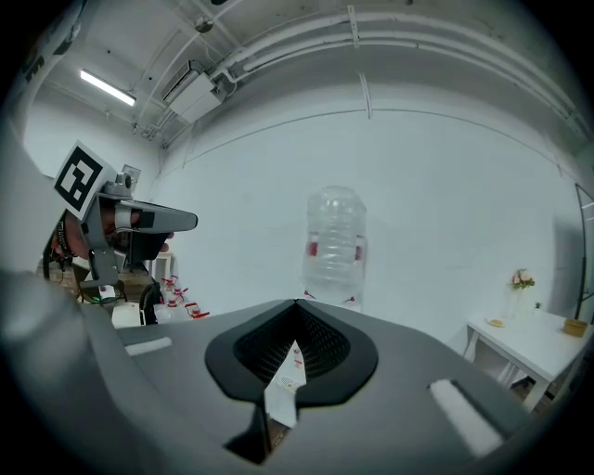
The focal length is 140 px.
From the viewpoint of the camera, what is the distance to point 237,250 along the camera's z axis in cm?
101.1

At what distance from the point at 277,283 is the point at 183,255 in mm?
1300

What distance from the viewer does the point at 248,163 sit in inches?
43.91

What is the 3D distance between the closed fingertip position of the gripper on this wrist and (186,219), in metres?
0.163

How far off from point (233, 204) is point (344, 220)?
37.23 inches

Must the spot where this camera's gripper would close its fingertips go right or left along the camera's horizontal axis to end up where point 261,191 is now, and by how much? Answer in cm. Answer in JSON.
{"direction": "left", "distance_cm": 26.1}

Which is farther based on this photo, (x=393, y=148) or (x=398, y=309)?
(x=393, y=148)

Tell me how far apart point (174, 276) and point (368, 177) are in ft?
7.052

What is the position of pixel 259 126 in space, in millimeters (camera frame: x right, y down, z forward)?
(-371, -1031, 1157)

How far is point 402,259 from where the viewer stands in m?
0.598

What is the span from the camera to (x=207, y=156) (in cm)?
147.2

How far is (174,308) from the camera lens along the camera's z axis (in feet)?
2.571

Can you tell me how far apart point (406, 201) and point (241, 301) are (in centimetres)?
123.2

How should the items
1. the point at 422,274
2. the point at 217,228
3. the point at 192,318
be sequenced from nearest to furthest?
the point at 422,274 → the point at 192,318 → the point at 217,228

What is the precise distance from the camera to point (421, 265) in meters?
0.553

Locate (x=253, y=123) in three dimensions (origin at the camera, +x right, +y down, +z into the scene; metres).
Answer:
(-0.449, -1.118, 1.203)

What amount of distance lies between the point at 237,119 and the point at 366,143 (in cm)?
156.3

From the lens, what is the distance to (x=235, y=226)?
105.5 centimetres

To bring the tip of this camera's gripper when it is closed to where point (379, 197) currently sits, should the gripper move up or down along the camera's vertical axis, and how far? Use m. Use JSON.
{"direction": "up", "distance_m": 0.242}

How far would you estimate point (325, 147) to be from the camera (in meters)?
0.851

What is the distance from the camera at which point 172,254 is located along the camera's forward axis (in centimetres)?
147.4

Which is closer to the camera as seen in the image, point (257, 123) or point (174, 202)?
point (257, 123)

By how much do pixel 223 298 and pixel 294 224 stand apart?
85.2cm

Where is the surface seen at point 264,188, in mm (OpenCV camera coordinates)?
(-238, -319, 991)

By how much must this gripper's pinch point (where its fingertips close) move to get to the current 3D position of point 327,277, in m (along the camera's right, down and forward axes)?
(0.118, 0.117, 0.395)

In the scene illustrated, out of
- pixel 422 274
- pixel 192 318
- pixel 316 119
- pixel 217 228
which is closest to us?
pixel 422 274
